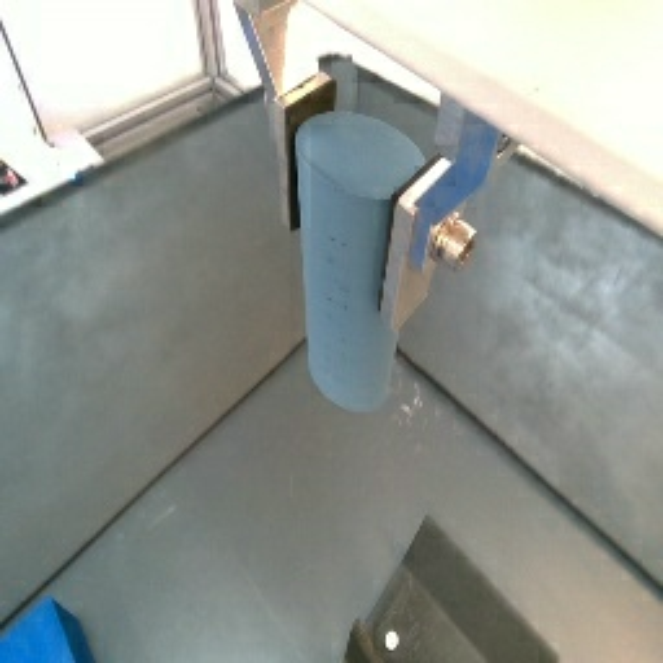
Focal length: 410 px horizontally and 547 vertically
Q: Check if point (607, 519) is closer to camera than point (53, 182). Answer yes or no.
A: Yes
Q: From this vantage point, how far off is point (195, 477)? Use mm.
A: 400 millimetres
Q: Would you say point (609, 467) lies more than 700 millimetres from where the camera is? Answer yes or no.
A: No
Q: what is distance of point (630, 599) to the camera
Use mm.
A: 354 millimetres
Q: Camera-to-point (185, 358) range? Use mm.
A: 409 millimetres
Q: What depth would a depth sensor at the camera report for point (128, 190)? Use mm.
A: 383 millimetres
